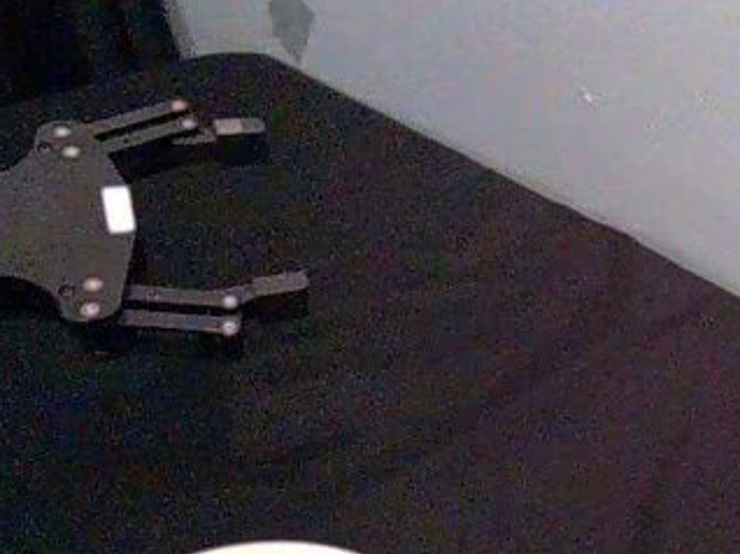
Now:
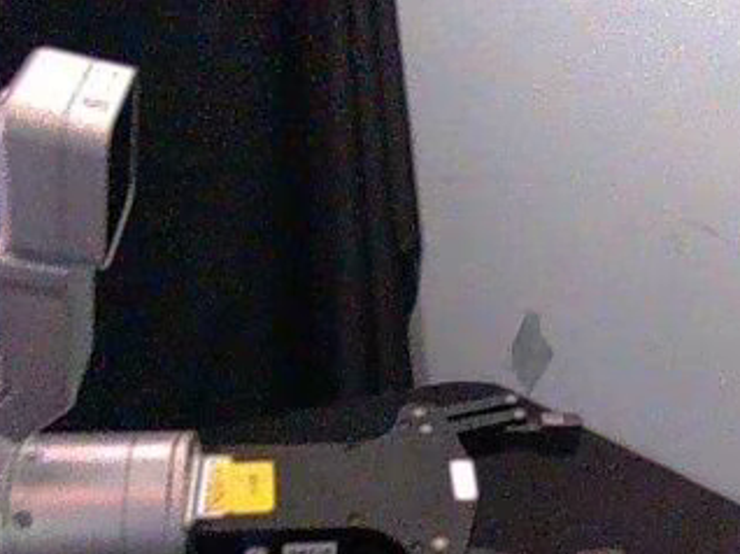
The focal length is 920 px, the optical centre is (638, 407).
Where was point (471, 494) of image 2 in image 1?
[127, 226]
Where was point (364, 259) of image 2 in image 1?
out of view
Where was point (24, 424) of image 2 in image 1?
out of view
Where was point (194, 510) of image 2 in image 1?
out of view
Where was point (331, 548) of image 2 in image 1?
out of view
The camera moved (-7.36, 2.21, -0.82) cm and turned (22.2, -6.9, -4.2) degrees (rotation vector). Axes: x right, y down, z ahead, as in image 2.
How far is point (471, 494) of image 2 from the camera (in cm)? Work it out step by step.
Same point in image 1: (127, 226)
Lens distortion: small
Without the rotation = (127, 226) rotated by (-22.2, 6.9, 4.2) degrees = (268, 556)
Parallax in x = 268 − 471 = -203 px
Pixels from centre = 268 − 638 = -370 px
Depth = (focal length × move right − pixels from centre × move ahead) ÷ parallax = (920 × (-7.36) − (-370) × (-0.82)) ÷ (-203) = (-6771.2 − 303.4) ÷ (-203) = -7074.6 ÷ (-203) = 34.9 cm
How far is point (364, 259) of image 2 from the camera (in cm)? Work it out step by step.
Same point in image 1: out of view, so can't triangulate
Depth ≈ 92.5 cm
